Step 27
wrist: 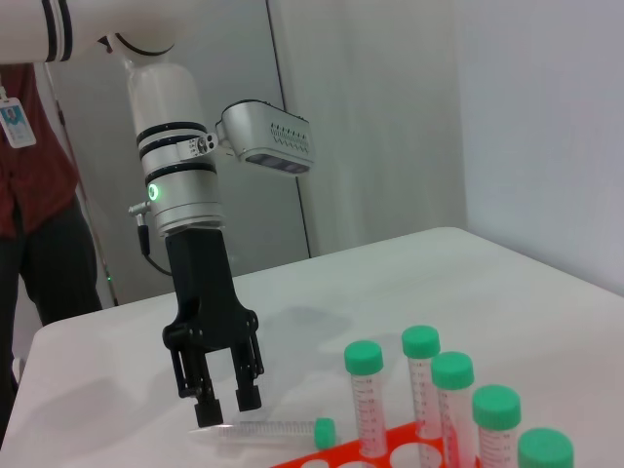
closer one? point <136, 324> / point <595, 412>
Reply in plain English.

Point <595, 412> is the nearer one.

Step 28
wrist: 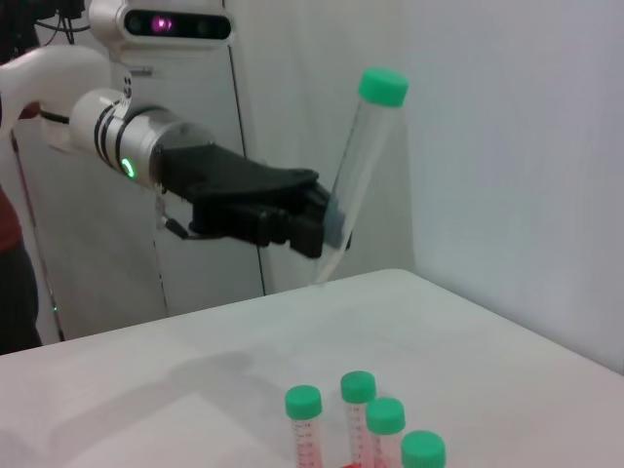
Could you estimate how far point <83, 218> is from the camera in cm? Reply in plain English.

Around 192.1 cm.

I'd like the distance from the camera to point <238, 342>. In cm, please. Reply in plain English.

That's 71.1 cm.

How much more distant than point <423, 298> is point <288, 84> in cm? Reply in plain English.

By about 76.5 cm.

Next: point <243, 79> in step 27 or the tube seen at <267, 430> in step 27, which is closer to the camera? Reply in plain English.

The tube seen at <267, 430> in step 27 is closer to the camera.

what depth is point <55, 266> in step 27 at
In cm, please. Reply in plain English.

It's 128.8 cm away.

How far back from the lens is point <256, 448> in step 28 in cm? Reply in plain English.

It's 50.7 cm away.

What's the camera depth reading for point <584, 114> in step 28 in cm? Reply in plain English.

57.9 cm or so.

